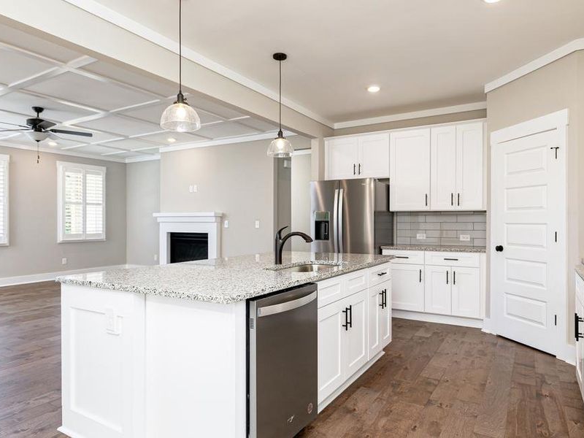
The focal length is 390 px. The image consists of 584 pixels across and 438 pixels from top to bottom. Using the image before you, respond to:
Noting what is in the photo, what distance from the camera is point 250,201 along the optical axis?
21.4 ft

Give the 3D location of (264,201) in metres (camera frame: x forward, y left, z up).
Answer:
(6.35, 0.44, 0.29)

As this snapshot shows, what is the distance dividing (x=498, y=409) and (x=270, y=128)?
4598 mm

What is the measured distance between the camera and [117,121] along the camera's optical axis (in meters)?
5.57

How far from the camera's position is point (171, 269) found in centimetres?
257

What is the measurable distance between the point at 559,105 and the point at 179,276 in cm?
343

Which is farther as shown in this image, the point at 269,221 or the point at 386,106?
the point at 269,221

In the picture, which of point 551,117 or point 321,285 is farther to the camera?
point 551,117

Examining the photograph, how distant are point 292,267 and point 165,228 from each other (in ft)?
17.1

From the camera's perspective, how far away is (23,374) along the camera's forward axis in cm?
308

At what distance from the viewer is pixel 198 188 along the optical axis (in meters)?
7.15

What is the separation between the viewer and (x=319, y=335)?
2.34m

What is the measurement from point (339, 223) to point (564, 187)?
2384mm

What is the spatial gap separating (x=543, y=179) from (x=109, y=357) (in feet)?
12.1

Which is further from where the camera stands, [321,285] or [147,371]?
[321,285]

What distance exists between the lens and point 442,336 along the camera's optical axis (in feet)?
13.5

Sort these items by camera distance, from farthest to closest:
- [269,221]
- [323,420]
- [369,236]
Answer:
[269,221] → [369,236] → [323,420]

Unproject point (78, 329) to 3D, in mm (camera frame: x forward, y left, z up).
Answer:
(2187, 1183, -613)

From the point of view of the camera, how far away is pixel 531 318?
12.0 feet

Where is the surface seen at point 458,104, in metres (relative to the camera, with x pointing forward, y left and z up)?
(4.87, -2.07, 1.41)

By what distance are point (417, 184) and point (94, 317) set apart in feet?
12.8

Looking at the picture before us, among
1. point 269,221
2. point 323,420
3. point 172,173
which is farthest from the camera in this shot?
point 172,173

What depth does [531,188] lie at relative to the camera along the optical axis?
365 centimetres
